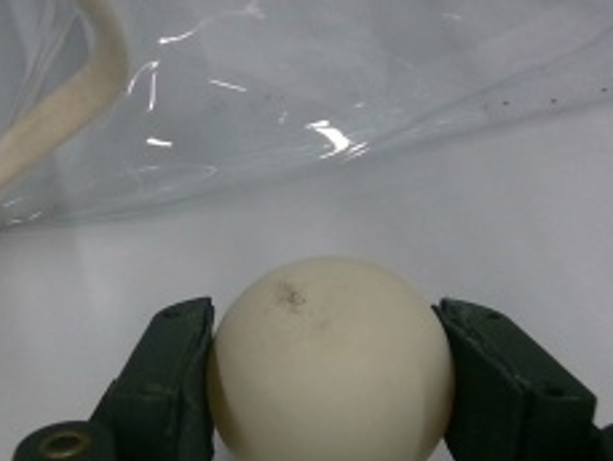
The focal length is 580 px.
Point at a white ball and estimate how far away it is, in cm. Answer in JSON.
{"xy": [330, 357], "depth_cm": 6.6}
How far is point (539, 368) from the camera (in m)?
0.071
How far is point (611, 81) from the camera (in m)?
0.177
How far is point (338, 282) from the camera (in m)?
0.072
